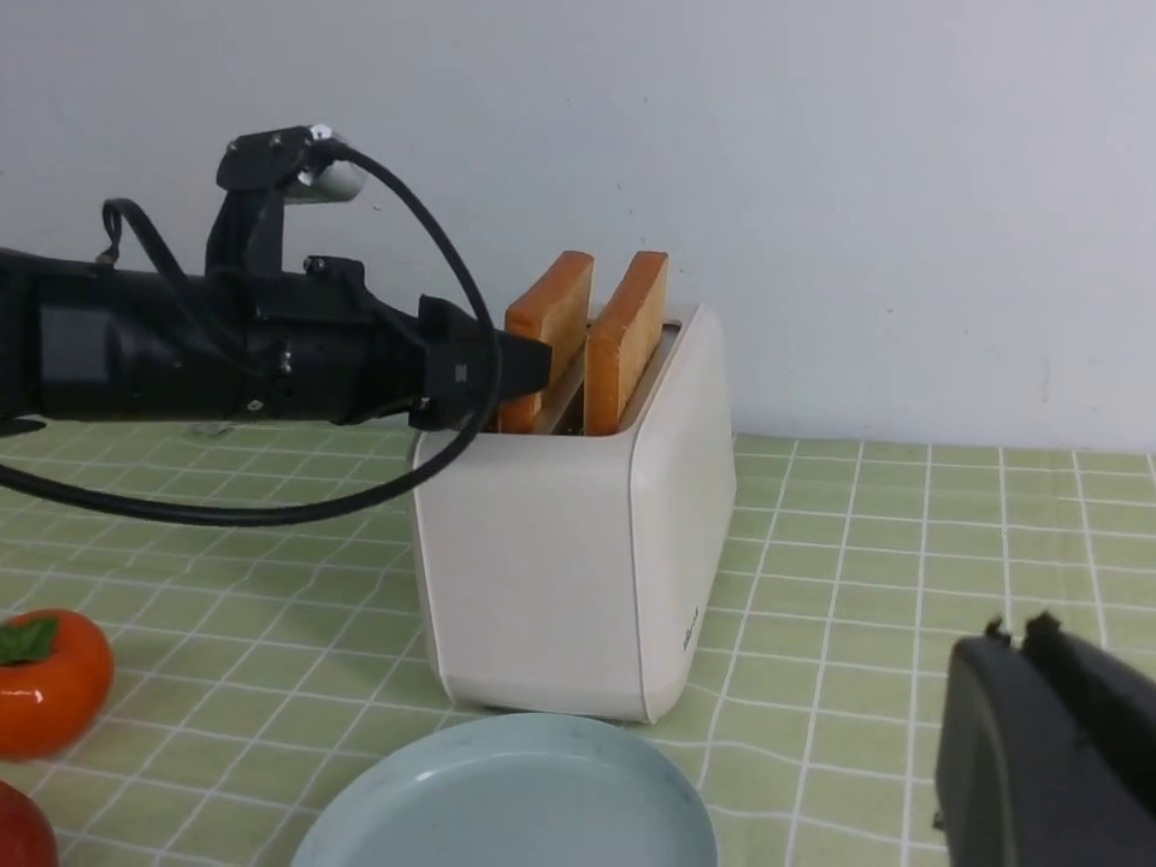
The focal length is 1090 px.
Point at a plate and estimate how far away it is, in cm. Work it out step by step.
Position in the image: (536, 790)
Opposite edges: (343, 789), (695, 789)
Apparent span = 695 − 343 = 352 px
Actual span ≈ 16.6 cm
Depth = focal length × actual span / apparent span = 1090 × 16.6 / 352 = 51.4 cm
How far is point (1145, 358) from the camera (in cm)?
73.5
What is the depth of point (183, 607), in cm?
72.1
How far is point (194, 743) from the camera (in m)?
0.595
